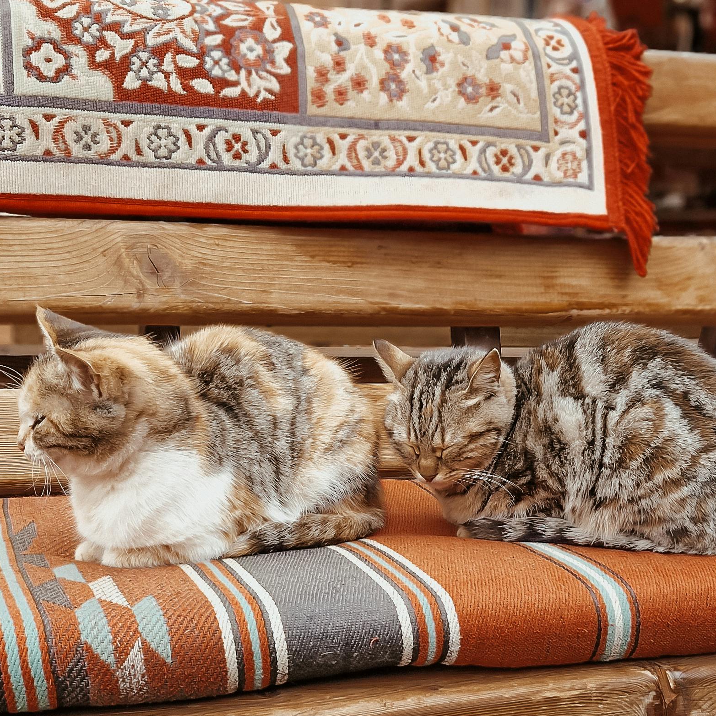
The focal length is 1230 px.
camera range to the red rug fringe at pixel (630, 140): 52.3 inches.
